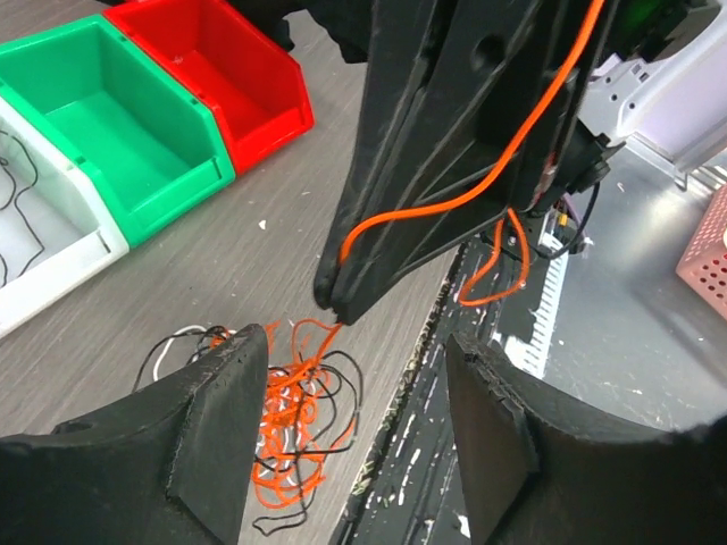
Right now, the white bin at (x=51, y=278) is 30.6 cm from the gripper tips.
